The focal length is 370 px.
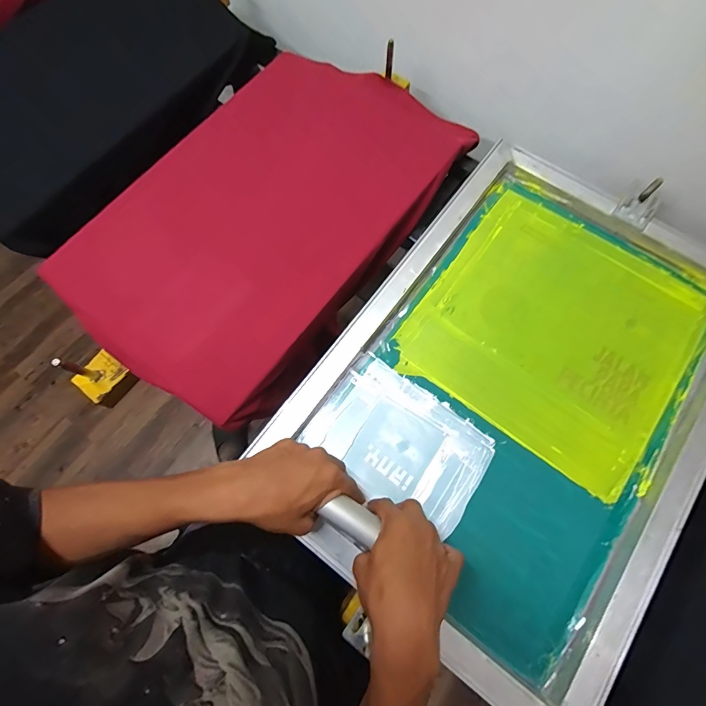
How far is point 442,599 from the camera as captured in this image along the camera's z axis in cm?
29.7

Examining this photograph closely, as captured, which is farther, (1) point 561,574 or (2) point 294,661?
(1) point 561,574

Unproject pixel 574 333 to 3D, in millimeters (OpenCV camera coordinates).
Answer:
(318, -28, 530)

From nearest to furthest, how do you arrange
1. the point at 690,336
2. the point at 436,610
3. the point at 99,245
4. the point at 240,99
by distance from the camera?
1. the point at 436,610
2. the point at 690,336
3. the point at 99,245
4. the point at 240,99

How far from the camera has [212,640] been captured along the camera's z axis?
262mm

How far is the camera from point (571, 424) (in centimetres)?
49.3

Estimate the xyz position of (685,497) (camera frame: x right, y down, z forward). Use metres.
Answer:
(0.398, 0.173, 0.443)

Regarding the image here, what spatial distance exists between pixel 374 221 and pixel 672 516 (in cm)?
58.0

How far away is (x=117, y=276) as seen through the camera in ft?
1.899

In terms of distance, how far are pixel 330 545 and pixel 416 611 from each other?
6.78 inches

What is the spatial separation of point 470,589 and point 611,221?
0.568m

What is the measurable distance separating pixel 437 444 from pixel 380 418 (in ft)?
0.268

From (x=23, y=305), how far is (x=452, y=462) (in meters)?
1.810

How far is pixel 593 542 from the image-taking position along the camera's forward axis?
45.0cm

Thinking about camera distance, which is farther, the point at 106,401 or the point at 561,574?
the point at 106,401

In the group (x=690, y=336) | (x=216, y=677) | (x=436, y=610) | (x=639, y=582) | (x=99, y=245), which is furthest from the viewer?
(x=99, y=245)

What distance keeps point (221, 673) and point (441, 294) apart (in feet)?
1.590

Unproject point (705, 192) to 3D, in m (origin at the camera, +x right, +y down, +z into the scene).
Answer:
(0.685, -0.313, 0.718)

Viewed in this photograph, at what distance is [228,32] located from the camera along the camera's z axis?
3.012ft

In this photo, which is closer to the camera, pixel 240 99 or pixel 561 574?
pixel 561 574

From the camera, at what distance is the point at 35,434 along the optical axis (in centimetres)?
134.1

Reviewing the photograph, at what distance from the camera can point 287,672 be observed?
27.7 cm

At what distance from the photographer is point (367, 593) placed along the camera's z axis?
0.296 metres
